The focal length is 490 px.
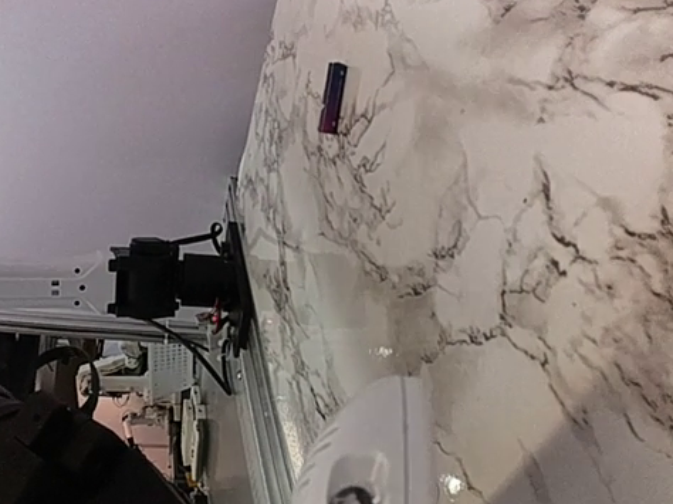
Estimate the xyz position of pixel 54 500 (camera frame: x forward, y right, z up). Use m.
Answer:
(0.119, -0.087, -0.075)

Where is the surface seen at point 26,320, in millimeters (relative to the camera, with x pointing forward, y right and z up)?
(734, -544, -113)

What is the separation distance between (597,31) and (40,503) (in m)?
0.202

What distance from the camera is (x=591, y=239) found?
10.5cm

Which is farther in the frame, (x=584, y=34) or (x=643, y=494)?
(x=584, y=34)

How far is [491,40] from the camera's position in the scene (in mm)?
146

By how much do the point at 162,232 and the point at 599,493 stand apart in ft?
2.491

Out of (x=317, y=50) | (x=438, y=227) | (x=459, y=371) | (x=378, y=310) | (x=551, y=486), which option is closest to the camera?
(x=551, y=486)

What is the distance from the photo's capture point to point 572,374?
0.105 meters

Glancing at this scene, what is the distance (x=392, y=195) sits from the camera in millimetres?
208

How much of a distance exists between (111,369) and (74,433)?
1.356 meters

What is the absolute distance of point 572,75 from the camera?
112mm

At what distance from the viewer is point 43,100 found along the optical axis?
0.590m

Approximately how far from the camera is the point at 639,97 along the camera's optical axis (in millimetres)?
92

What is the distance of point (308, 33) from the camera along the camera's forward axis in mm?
371

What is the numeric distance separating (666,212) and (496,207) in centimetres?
6.0

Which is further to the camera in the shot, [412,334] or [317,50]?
[317,50]

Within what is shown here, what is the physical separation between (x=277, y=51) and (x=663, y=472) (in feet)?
1.673

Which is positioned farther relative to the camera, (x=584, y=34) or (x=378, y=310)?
(x=378, y=310)

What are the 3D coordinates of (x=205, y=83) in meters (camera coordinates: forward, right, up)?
(0.643, -0.183, 0.238)

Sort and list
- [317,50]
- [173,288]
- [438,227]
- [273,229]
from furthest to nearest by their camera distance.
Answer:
[173,288]
[273,229]
[317,50]
[438,227]

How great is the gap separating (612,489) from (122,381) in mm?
1480

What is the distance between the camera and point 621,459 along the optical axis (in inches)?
3.42
